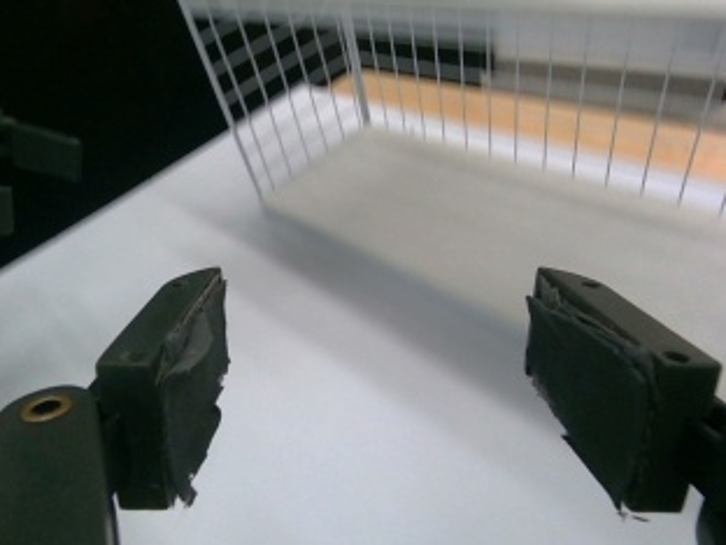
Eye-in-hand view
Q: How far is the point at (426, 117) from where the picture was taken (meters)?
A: 0.527 meters
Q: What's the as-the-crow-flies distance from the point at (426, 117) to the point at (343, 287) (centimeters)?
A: 23.2 centimeters
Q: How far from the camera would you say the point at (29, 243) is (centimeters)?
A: 106.2 centimeters
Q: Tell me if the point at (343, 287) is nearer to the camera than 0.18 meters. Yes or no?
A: no
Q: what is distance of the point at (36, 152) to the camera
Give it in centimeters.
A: 27.7 centimeters
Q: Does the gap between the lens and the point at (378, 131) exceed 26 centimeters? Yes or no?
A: yes
